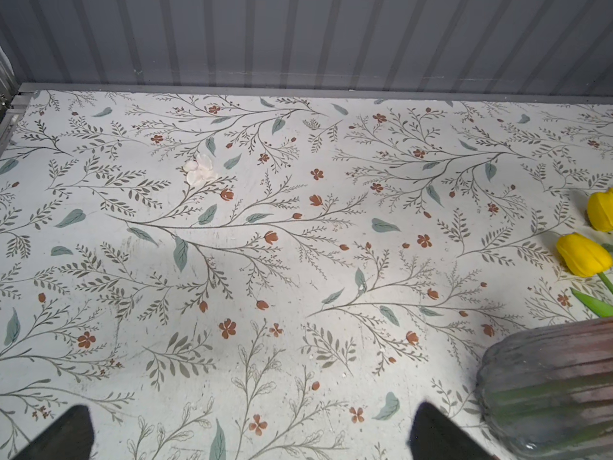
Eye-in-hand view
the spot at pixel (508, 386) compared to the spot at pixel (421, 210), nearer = spot at pixel (508, 386)
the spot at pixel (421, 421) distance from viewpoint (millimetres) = 96
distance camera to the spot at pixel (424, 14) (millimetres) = 463
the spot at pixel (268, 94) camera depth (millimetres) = 484
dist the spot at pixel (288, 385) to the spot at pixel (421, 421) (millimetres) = 206
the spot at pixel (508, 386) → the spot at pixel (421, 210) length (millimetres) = 192
